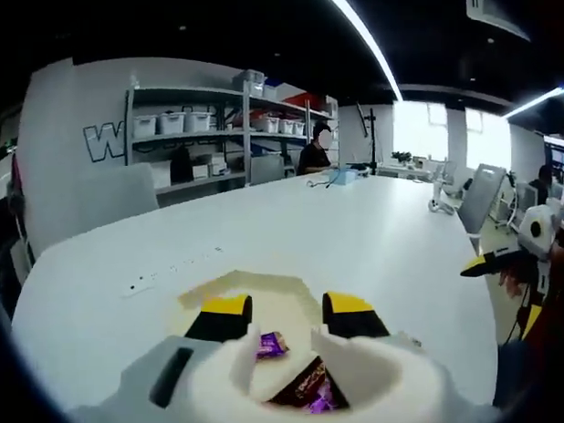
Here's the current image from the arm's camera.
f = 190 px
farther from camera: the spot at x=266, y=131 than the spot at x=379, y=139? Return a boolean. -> False
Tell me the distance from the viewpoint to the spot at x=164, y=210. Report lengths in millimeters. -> 797
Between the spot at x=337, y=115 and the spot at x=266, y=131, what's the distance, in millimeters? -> 3051
